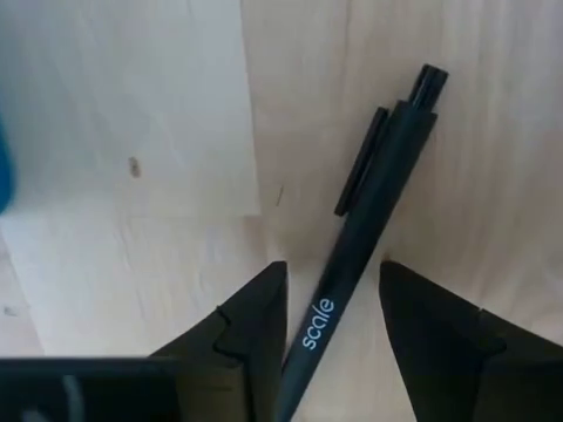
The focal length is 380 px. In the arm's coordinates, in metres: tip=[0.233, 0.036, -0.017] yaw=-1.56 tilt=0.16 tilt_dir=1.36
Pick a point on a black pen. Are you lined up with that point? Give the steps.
Black pen: at (365, 223)
Where the gripper would land: (338, 280)
Offset right in the image ≈ 0.007 m
Offset up in the image ≈ 0.019 m
Image right, in the arm's axes = (cos(yaw), sin(yaw)) = (cos(-1.56), sin(-1.56)) = (0.011, -1.000)
Image up, in the arm's axes = (-sin(yaw), cos(yaw)) = (1.000, 0.011)
Move = offset right · image right + offset up · image up = 0.007 · (0.011, -1.000) + 0.019 · (1.000, 0.011) = (0.019, -0.007) m
Goal = tip + move = (0.233, 0.036) + (0.019, -0.007) = (0.252, 0.029) m
Length of the move = √(0.019² + (-0.007)²) = 0.02025 m
Lined up (within 0.02 m)? 0.02025 ≥ 0.02, so no
